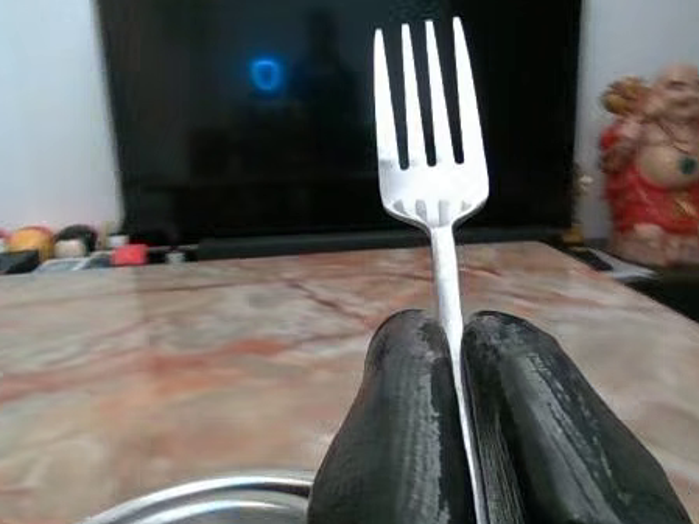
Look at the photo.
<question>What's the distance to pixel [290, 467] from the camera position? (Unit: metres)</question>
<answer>The depth is 0.370 m.</answer>
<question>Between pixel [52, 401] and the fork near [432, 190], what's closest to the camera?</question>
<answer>The fork near [432, 190] is closest.</answer>
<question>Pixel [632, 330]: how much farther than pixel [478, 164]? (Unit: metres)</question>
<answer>Around 0.425 m, I think.</answer>
